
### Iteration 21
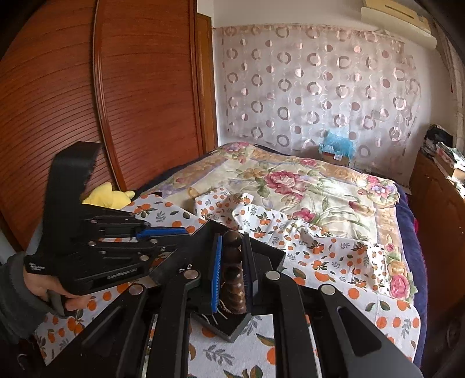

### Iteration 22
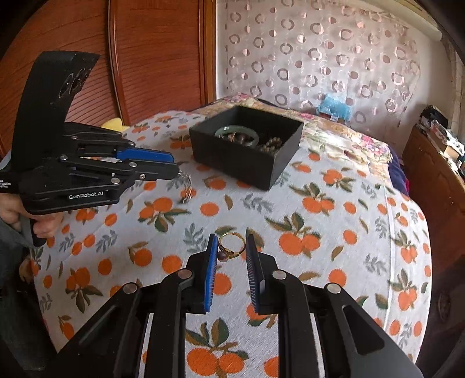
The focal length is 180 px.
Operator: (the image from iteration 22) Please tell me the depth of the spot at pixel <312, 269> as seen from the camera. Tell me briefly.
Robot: Estimated at 151 millimetres.
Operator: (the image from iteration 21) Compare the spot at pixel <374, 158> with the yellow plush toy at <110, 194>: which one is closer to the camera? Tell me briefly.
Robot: Should be the yellow plush toy at <110, 194>.
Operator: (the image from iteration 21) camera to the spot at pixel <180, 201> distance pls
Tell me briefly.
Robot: Roughly 821 millimetres from the viewpoint.
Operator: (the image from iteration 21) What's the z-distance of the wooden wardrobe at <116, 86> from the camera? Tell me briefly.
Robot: Roughly 631 millimetres from the viewpoint.
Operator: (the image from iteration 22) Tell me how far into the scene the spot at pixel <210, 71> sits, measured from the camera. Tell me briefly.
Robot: 1866 millimetres or so.
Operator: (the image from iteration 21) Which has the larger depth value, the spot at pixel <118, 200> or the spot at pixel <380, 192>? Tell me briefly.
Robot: The spot at pixel <380, 192>.
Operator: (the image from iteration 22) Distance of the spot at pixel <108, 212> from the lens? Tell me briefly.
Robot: 201 millimetres.
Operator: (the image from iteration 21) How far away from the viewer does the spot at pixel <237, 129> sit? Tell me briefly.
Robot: 2170 millimetres from the camera.
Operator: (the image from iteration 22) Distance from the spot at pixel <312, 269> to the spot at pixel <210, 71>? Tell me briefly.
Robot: It comes to 2411 millimetres.
